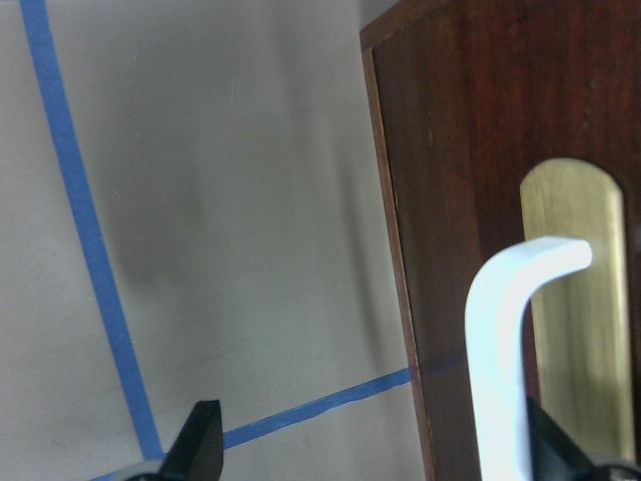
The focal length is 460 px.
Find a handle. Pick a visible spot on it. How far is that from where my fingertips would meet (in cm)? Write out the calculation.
Where the fingertips would meet: pixel (359, 409), depth ≈ 16.0 cm
Handle: pixel (506, 281), depth ≈ 13.1 cm
Ahead = object depth - fingertip depth = 13.1 - 16.0 = -2.9 cm
Right of the fingertips ≈ 3.9 cm
Down from the fingertips ≈ -4.7 cm
Straight-line distance = √(ahead² + right² + down²) = √((-2.9)² + 3.9² + (-4.7)²) = 6.8 cm
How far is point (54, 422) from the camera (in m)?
0.229
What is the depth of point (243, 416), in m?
0.264
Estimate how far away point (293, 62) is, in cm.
25.2
